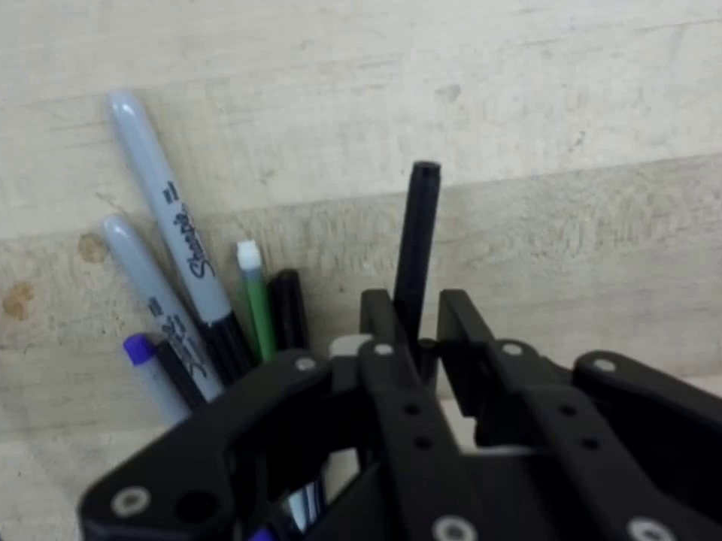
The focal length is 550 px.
Say the depth of the black pen at (288, 307). 20.3 centimetres.
14 centimetres — is the green pen at (258, 303) closer than that to the camera? True or false? False.
So which is further, the surface at (339, 464) or the purple-ended pen at (156, 379)? The surface at (339, 464).
Camera-to-surface at (235, 236) range? 19.9 centimetres.
What's the range from the camera to the surface at (538, 240)? 20.6 centimetres.
In this picture, how far from the camera is the surface at (634, 463)? 8.9 centimetres.
How far from the camera would you say the surface at (275, 213) is? 19.6 centimetres.
Give me the depth of the surface at (46, 83). 17.4 centimetres.
